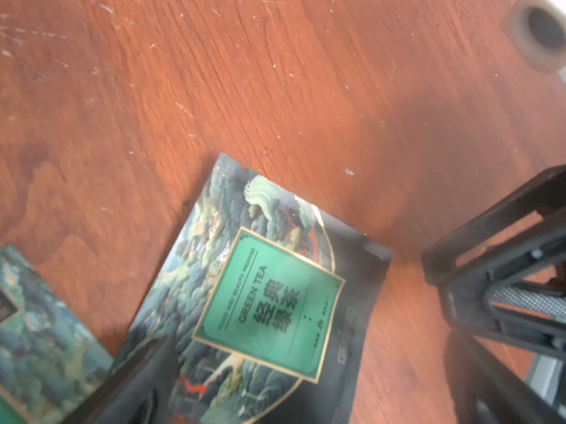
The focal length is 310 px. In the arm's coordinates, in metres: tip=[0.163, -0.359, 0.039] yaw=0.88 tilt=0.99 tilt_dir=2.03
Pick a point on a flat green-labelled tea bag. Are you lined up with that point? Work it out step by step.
Flat green-labelled tea bag: at (269, 302)
Where the gripper would land if lowered straight down: (271, 338)
Error right in the image: about -0.001 m
Error up in the image: about 0.012 m
Image right, in the arm's axes = (cos(yaw), sin(yaw)) = (cos(0.88), sin(0.88)) = (0.637, 0.771)
Image up, in the arm's axes = (-sin(yaw), cos(yaw)) = (-0.771, 0.637)
Move = error right * image right + error up * image up = -0.001 * (0.637, 0.771) + 0.012 * (-0.771, 0.637) = (-0.010, 0.007) m
Target = tip + move = (0.163, -0.359) + (-0.010, 0.007) = (0.153, -0.352) m
Distance to move = sqrt((-0.010)^2 + 0.007^2) = 0.012 m
Lined up (within 0.02 m)? 0.012 < 0.02, so yes
